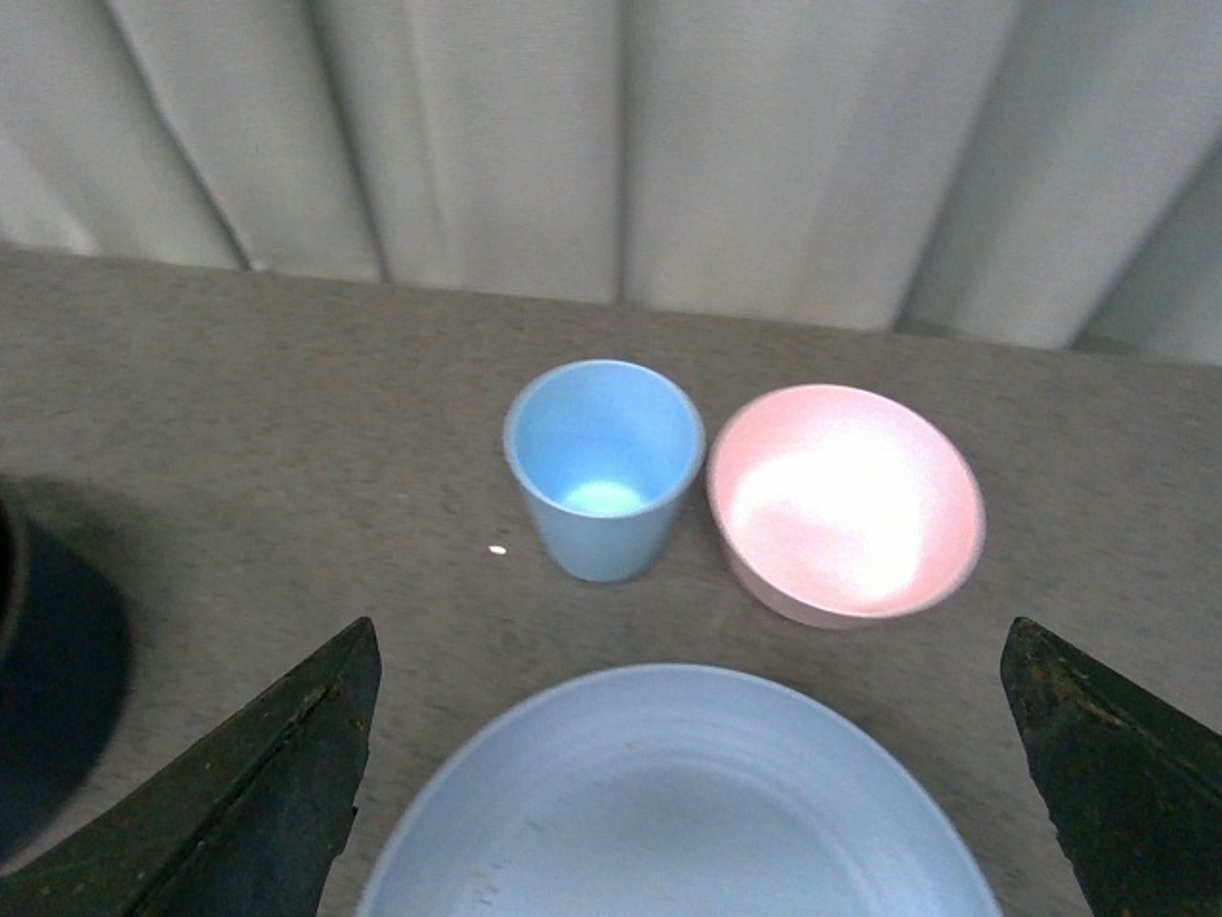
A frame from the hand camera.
Which side of the frame, right or left, holds the bowl at (846, 501)?
Right.

If you cut the picture in two and binned the half without the bowl at (846, 501), which half, right or left, did you bin?
Left.

